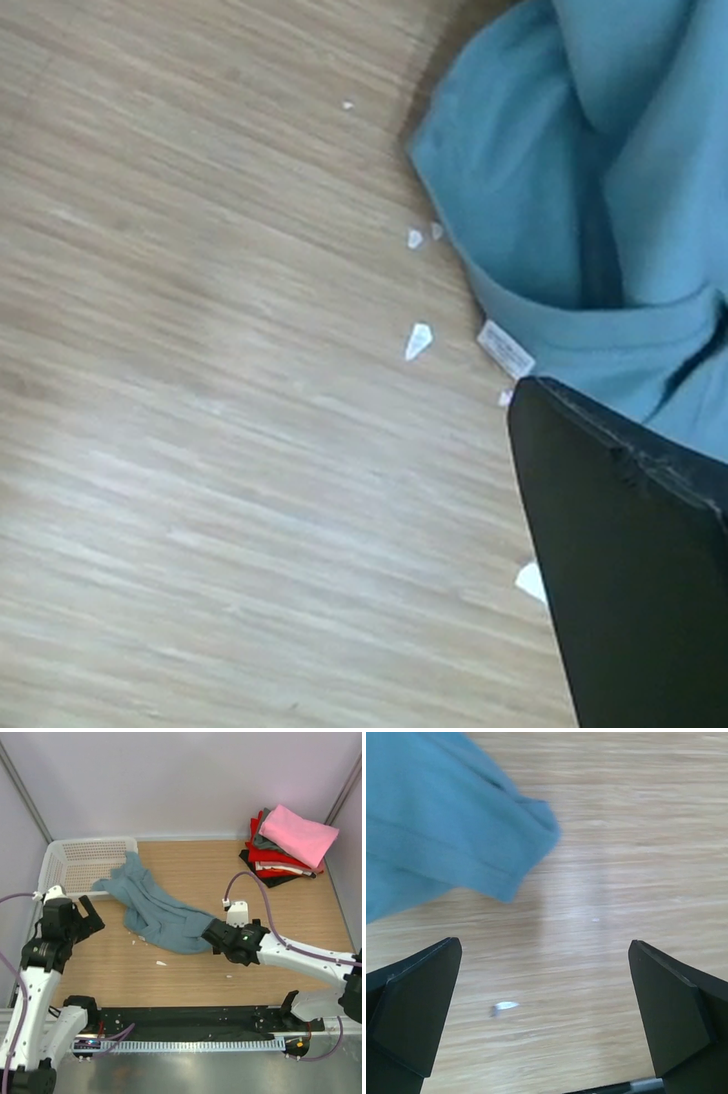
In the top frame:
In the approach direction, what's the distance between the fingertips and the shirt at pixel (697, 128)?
About 13.4 centimetres
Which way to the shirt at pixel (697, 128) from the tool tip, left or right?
Right
